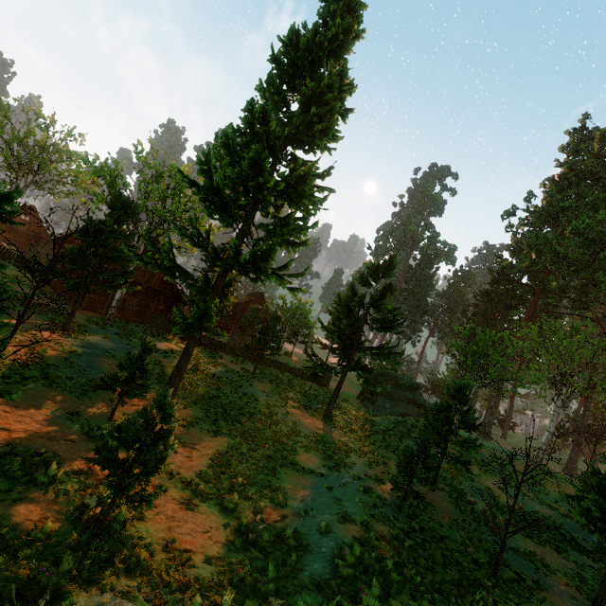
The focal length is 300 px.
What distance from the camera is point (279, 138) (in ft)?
48.1

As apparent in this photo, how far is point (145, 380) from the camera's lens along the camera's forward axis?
1306cm

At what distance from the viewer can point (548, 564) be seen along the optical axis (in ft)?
42.2

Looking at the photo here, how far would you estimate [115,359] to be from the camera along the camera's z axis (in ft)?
57.7

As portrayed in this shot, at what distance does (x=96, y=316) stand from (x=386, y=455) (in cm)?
2422

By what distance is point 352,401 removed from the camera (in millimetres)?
35750

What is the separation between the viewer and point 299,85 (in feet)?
57.1

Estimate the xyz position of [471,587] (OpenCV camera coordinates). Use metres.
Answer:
(5.24, 8.88, 9.45)

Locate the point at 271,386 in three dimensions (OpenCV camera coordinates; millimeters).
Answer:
(-2755, 7277, 26312)

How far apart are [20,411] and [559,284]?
52.6 meters

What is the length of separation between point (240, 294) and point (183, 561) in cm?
6730

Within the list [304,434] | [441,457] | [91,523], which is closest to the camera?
[91,523]

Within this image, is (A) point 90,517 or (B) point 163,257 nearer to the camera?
(A) point 90,517

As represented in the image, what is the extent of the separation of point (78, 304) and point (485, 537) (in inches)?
937

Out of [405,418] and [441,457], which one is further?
[405,418]

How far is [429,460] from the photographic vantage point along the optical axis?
41.9 ft

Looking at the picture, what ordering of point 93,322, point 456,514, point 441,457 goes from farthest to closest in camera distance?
point 93,322, point 441,457, point 456,514

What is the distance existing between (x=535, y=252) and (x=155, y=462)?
43437mm

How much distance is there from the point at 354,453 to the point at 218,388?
10.0m

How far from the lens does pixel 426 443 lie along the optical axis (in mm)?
13398

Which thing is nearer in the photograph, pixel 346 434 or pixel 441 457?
pixel 441 457

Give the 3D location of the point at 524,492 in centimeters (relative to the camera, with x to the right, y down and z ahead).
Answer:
(1520, 1305, 2083)

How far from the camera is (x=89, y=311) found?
2506 centimetres
